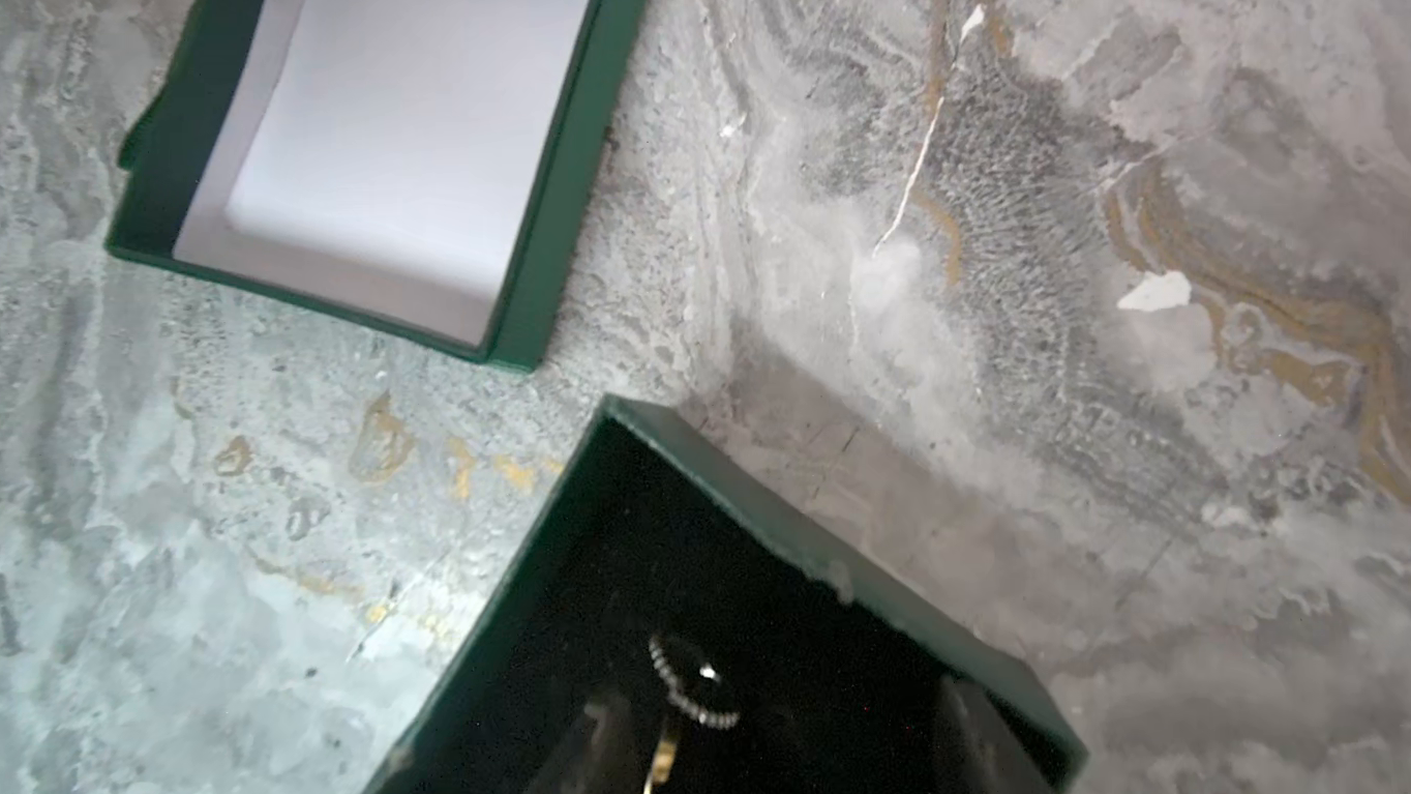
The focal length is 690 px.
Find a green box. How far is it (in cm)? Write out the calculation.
Location: (360, 151)
Endpoints: (185, 28), (600, 148)
Size in the image = √((600 - 185)² + (148 - 28)²) = 432 px
Physical size ≈ 8.9 cm
Distance from the camera = focal length · physical size / size in the image = 690 · 8.9 / 432 = 14.2 cm
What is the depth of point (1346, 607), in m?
0.12
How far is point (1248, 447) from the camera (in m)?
0.12
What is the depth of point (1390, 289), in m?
0.13
